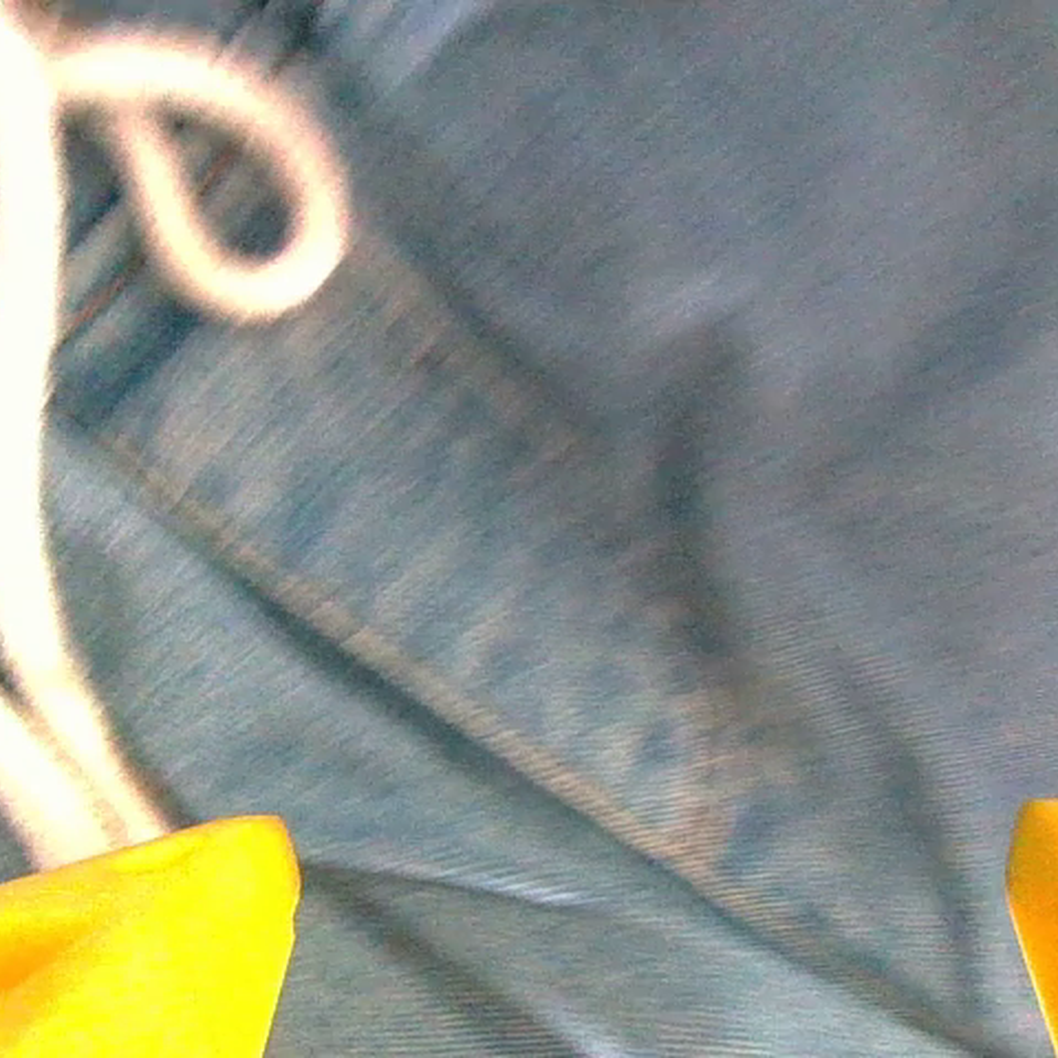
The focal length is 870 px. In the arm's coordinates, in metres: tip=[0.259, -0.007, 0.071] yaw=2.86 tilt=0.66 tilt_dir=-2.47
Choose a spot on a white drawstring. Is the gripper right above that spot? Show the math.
White drawstring: at (16, 417)
Going straight down, the gripper lands at: (501, 760)
Offset right in the image: about -0.072 m
Offset up in the image: about 0.053 m
Image right, in the arm's axes = (cos(yaw), sin(yaw)) = (cos(2.86), sin(2.86)) = (-0.961, 0.278)
Image up, in the arm's axes = (-sin(yaw), cos(yaw)) = (-0.278, -0.961)
Move = offset right * image right + offset up * image up = -0.072 * (-0.961, 0.278) + 0.053 * (-0.278, -0.961) = (0.054, -0.071) m
Target = tip + move = (0.259, -0.007) + (0.054, -0.071) = (0.313, -0.078) m
Length of the move = sqrt(0.054^2 + (-0.071)^2) = 0.089 m
Lined up (within 0.02 m)? 0.089 >= 0.02, so no
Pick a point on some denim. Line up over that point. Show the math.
Denim: at (799, 444)
Going straight down, the gripper lands at: (501, 760)
Offset right in the image: about 0.060 m
Offset up in the image: about 0.059 m
Image right, in the arm's axes = (cos(yaw), sin(yaw)) = (cos(2.86), sin(2.86)) = (-0.961, 0.278)
Image up, in the arm's axes = (-sin(yaw), cos(yaw)) = (-0.278, -0.961)
Move = offset right * image right + offset up * image up = 0.060 * (-0.961, 0.278) + 0.059 * (-0.278, -0.961) = (-0.074, -0.040) m
Target = tip + move = (0.259, -0.007) + (-0.074, -0.040) = (0.185, -0.047) m
Length of the move = sqrt((-0.074)^2 + (-0.040)^2) = 0.084 m
Lined up to begin with (within 0.02 m)? 0.084 >= 0.02, so no
